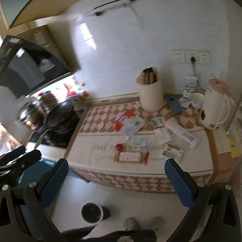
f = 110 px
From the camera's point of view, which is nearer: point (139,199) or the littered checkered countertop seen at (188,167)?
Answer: the littered checkered countertop seen at (188,167)
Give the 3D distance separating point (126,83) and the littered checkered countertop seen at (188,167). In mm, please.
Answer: 650 mm
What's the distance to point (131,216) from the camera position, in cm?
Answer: 85.2 cm
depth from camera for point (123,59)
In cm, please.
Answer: 65.3 cm
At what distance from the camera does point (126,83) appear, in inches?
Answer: 30.9 in
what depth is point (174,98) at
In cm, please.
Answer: 72.3 cm
